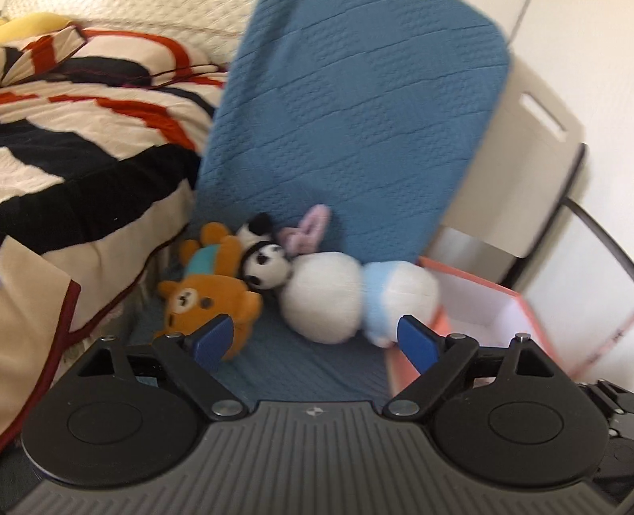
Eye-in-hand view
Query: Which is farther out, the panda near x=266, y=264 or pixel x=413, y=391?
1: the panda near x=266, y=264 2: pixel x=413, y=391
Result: 1: the panda near x=266, y=264
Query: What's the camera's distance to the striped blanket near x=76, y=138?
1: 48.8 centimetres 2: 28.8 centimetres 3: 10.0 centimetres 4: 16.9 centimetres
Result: 2: 28.8 centimetres
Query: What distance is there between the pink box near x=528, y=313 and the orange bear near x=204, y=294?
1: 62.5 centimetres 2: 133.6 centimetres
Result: 1: 62.5 centimetres
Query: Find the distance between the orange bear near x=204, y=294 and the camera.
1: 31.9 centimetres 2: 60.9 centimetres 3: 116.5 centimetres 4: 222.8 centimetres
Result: 1: 31.9 centimetres
